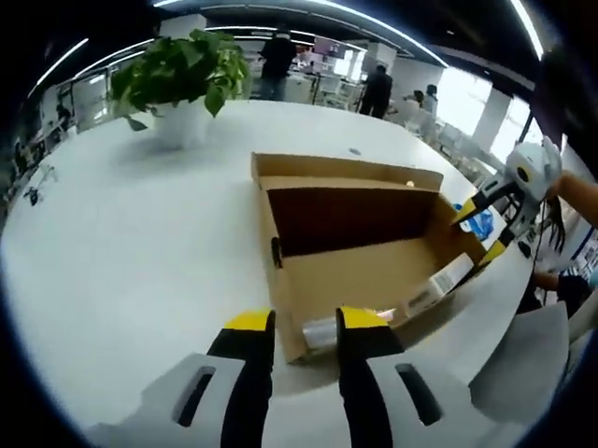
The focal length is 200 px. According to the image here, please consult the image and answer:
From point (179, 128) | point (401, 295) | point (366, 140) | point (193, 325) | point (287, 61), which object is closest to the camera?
point (193, 325)

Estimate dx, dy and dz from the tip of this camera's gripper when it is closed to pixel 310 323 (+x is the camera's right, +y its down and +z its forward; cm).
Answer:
(0.6, 4.1, 3.9)

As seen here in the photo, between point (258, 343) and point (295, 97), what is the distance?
316.0 centimetres

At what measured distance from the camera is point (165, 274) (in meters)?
0.19

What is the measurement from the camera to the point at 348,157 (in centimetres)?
50.2

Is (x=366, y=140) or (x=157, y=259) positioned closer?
(x=157, y=259)

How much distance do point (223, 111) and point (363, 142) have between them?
0.55 meters

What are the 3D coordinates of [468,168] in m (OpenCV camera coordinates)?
(2.104, -0.700, 1.848)

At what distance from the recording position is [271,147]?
0.46 m

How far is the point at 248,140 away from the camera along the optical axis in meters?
0.47

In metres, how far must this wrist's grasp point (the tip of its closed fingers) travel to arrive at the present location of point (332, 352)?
0.10

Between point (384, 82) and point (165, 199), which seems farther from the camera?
point (384, 82)

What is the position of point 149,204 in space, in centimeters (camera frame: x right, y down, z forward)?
(-26.3, -2.9, 25.5)

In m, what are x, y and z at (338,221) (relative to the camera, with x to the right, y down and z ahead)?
(0.042, -0.001, 0.253)

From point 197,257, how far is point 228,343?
0.590ft

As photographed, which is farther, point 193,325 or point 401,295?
point 401,295

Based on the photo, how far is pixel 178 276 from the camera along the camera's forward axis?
0.19 metres

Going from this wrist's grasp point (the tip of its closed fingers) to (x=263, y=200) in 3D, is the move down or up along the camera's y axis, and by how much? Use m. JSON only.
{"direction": "up", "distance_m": 0.071}

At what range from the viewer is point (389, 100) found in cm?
249.0

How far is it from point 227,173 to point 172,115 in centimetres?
20.9

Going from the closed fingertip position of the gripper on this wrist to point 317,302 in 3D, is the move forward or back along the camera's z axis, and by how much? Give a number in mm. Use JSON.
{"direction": "forward", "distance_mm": 82}

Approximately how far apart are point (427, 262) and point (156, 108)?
610 millimetres

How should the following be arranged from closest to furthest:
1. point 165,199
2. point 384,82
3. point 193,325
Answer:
1. point 193,325
2. point 165,199
3. point 384,82

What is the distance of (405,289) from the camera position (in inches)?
9.35

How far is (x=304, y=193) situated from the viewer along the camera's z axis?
20.9 cm

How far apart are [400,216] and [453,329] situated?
0.20 m

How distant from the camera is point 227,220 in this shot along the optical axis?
0.883ft
